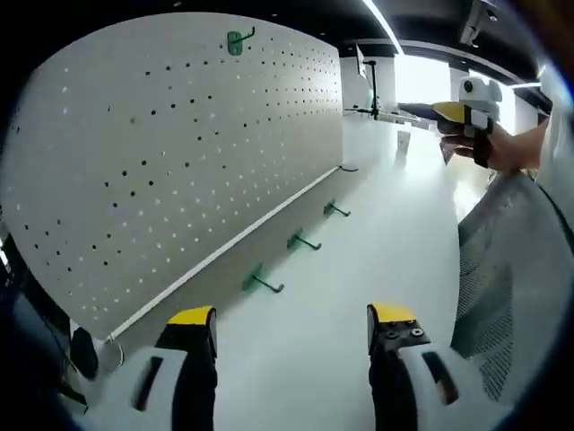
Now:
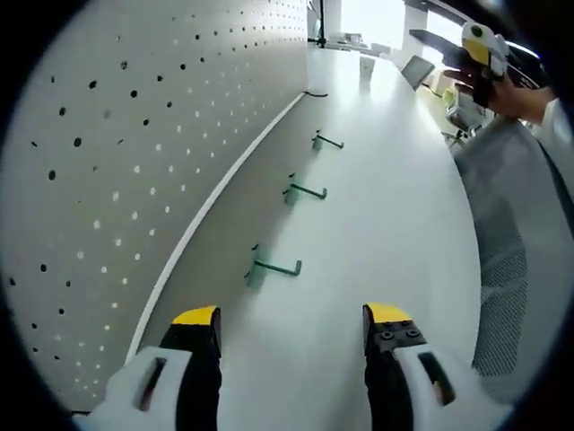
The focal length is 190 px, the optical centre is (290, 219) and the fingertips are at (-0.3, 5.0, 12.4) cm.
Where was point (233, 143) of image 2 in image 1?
[255, 207]
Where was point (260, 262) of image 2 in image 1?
[256, 278]
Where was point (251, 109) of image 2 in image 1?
[283, 178]
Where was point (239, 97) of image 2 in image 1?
[272, 168]
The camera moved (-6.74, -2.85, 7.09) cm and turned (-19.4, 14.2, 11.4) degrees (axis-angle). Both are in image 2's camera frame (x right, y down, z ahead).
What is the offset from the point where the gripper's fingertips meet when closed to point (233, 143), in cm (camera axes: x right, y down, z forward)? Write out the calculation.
In image 1: (255, 207)
Lens distortion: too large to triangulate
Depth by eye ~ 21.8 cm
Right of the camera ~ -7.1 cm
Down from the camera ~ -9.6 cm
Offset = (right, down, depth) - fingertips = (-7.1, -9.6, 21.8) - (-0.3, 5.0, 12.4) = (-6.8, -14.6, 9.4) cm
Would closing now pinch that exact spot? no
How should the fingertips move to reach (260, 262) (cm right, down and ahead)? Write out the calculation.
In image 1: (256, 278)
Lens distortion: small
Corrected for the turn = (256, 278) rotated by (19.4, -14.2, -11.4) degrees = (214, 224)
Parallax in x = 214 - 260 = -46 px
Pixels from centre = 214 - 290 = -76 px
Depth = (focal length * move right - pixels from centre * move ahead) / parallax = (190 * (-6.74) - (-76) * 7.09) / (-46) = (-1280.6 - (-538.84)) / (-46) = -741.76 / (-46) = 16.1 cm
Right of the camera ~ -2.6 cm
Down from the camera ~ 3.8 cm
Offset = (right, down, depth) - fingertips = (-2.6, 3.8, 16.1) - (-0.3, 5.0, 12.4) = (-2.3, -1.2, 3.7) cm
Would closing now pinch that exact spot? no
